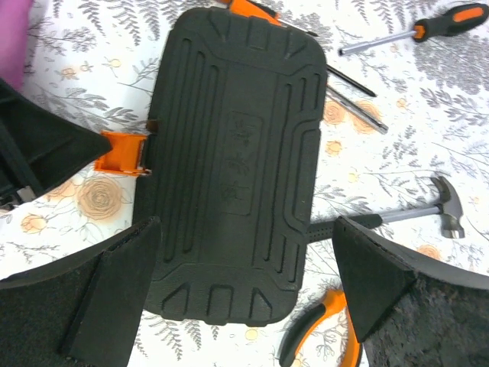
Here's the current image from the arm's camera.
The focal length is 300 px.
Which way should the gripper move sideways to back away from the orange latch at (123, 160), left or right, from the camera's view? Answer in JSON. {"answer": "right"}
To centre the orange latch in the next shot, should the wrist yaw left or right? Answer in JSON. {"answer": "left"}
